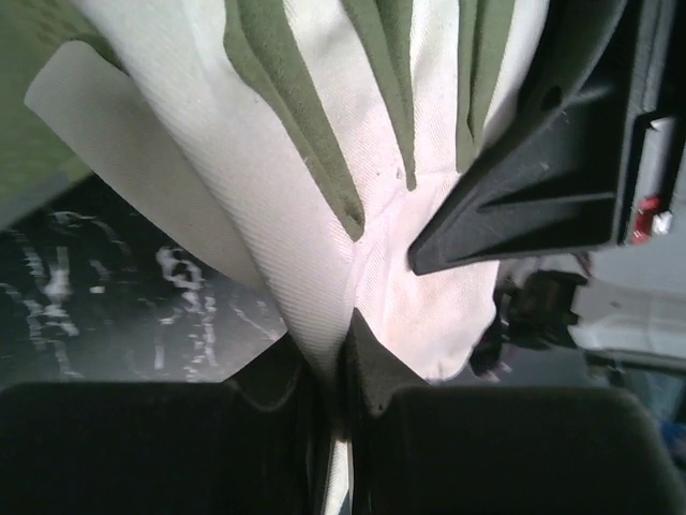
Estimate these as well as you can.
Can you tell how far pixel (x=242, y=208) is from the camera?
9.9 cm
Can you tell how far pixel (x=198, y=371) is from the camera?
36.0 cm
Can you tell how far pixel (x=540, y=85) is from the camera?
14.4 cm
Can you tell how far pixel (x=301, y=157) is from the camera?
10.9 cm
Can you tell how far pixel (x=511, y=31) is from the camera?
12.2 cm
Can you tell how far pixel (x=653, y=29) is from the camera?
12.6 cm
